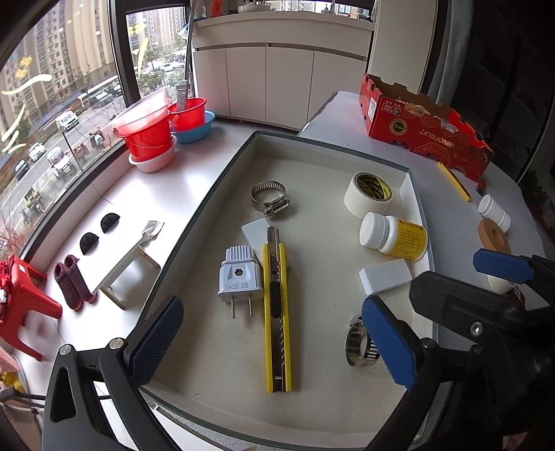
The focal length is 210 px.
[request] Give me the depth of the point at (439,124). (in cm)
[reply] About 24.6 centimetres.
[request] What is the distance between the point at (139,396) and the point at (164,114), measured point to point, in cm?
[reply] About 124.4 centimetres.
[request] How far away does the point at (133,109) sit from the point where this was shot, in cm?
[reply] About 74.1 centimetres.
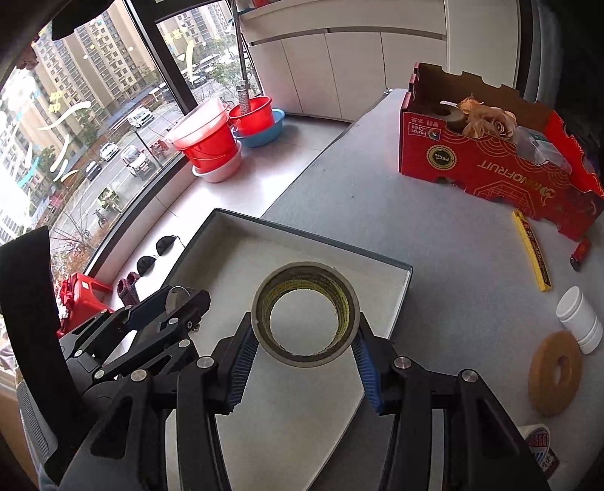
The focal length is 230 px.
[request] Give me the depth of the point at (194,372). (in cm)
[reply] About 6.7 centimetres.
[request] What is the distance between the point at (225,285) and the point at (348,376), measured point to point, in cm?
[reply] About 14.2 centimetres.
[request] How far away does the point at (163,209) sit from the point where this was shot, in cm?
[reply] About 122.6 centimetres.
